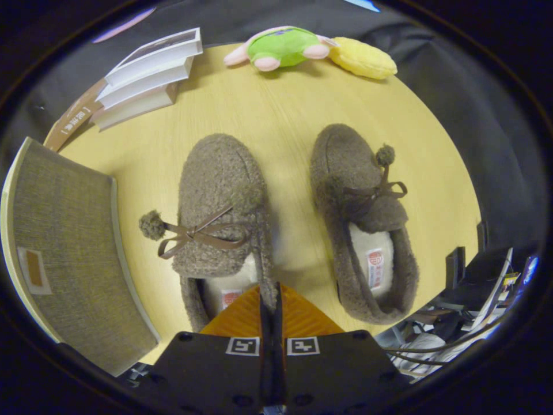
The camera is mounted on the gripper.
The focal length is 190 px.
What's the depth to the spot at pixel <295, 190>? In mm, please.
Roughly 217 mm from the viewpoint.
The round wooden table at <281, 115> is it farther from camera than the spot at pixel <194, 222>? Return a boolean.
True
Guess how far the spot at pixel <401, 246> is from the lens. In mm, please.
144 mm from the camera.
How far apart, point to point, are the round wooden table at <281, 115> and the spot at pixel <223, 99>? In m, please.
Somewhere around 0.101 m.
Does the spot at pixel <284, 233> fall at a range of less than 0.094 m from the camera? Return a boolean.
False
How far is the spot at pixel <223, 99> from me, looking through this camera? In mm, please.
245 mm, roughly.
